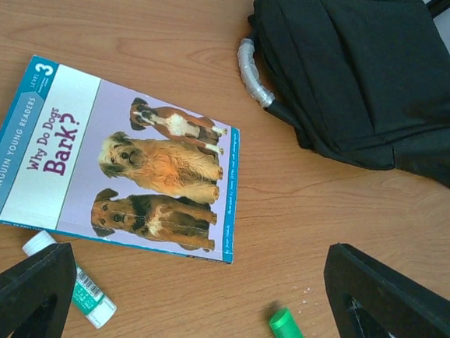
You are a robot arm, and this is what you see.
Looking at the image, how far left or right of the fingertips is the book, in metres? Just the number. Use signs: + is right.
-0.093
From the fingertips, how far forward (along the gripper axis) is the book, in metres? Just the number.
0.173
